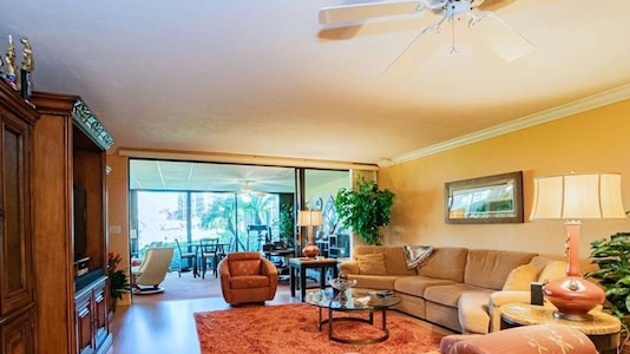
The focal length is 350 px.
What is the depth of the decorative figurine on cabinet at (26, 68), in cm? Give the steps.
Edge pixels: (26, 38), (26, 100)
True span ≈ 38.3 cm
Apparent span = 100 − 38 = 62 px
Depth = focal length × true span ÷ apparent span = 350 × 38.3 ÷ 62 = 216.2 cm
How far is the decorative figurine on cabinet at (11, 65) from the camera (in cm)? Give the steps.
Edge pixels: (9, 35), (12, 86)
True span ≈ 30.3 cm
Apparent span = √((12 − 9)² + (86 − 35)²) = 51 px
Depth = focal length × true span ÷ apparent span = 350 × 30.3 ÷ 51 = 207.9 cm
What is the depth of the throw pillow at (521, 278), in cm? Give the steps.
Edge pixels: (501, 290), (540, 269)
True span ≈ 41.3 cm
Apparent span = √((540 − 501)² + (290 − 269)²) = 44 px
Depth = focal length × true span ÷ apparent span = 350 × 41.3 ÷ 44 = 328.5 cm
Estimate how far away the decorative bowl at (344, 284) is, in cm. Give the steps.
Edge pixels: (329, 282), (355, 284)
True span ≈ 30.2 cm
Apparent span = √((355 − 329)² + (284 − 282)²) = 26 px
Depth = focal length × true span ÷ apparent span = 350 × 30.2 ÷ 26 = 406.5 cm
